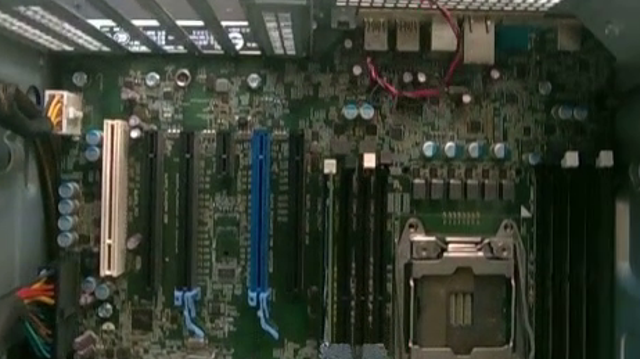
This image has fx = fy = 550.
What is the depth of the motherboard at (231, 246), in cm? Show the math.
True span ~ 27.2 cm
Opposite edges: (66, 260), (535, 222)
Span in the image = sqrt((535 - 66)**2 + (260 - 222)**2) = 471 px
Distance from the camera = focal length * true span / span in the image = 550 * 27.2 / 471 = 31.8 cm
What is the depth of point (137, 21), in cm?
25.1
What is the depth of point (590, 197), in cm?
32.2
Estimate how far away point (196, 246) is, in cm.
31.4
